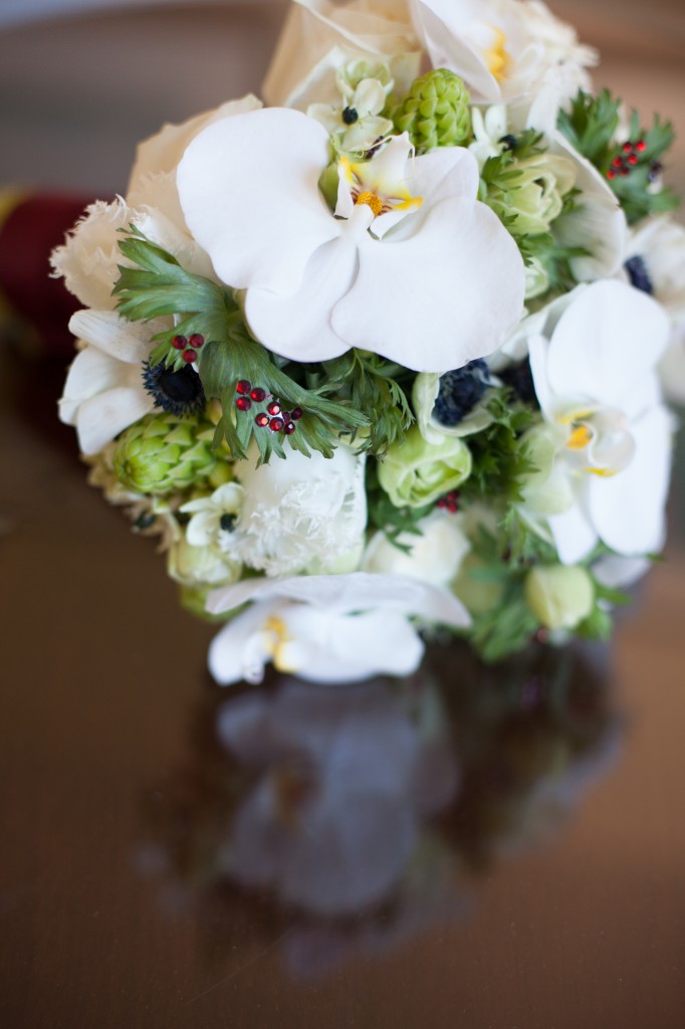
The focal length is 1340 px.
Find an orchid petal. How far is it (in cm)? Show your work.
Position in the image: (440, 289)
Opposite edges: (348, 341), (514, 246)
Size in the image = sqrt((514 - 348)^2 + (341 - 246)^2) = 191 px
Actual size: about 5.5 cm
Distance = focal length * actual size / size in the image = 1340 * 5.5 / 191 = 38.6 cm
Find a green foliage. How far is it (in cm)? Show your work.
Position in the image: (227, 354)
Opposite edges: (121, 249), (332, 451)
Size in the image = sqrt((332 - 121)^2 + (451 - 249)^2) = 292 px
Actual size: about 8.4 cm
Distance = focal length * actual size / size in the image = 1340 * 8.4 / 292 = 38.5 cm
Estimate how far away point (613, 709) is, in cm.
50.0
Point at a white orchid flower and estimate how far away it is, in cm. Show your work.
Position in the image: (351, 247)
Opposite edges: (178, 170), (520, 312)
Size in the image = sqrt((520 - 178)^2 + (312 - 170)^2) = 370 px
Actual size: about 10.7 cm
Distance = focal length * actual size / size in the image = 1340 * 10.7 / 370 = 38.8 cm
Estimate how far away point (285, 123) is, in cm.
39.0
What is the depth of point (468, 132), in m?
0.411
